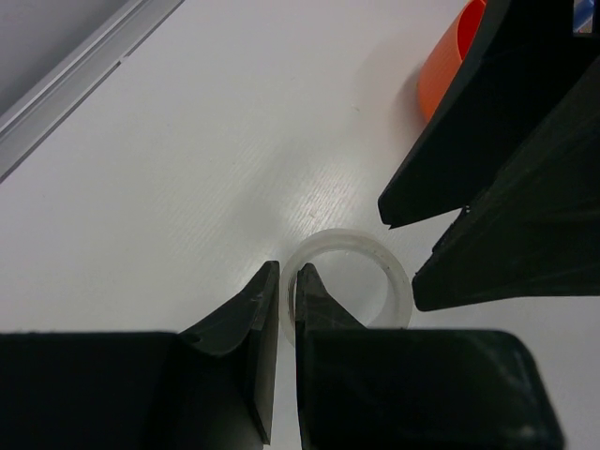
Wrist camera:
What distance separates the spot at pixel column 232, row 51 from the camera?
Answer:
around 37.0 cm
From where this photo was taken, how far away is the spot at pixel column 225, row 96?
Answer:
around 35.7 cm
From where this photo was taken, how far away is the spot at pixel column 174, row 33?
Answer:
around 36.1 cm
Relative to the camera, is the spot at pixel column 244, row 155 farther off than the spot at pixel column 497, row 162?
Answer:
yes
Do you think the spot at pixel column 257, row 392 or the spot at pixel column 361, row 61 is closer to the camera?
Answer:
the spot at pixel column 257, row 392
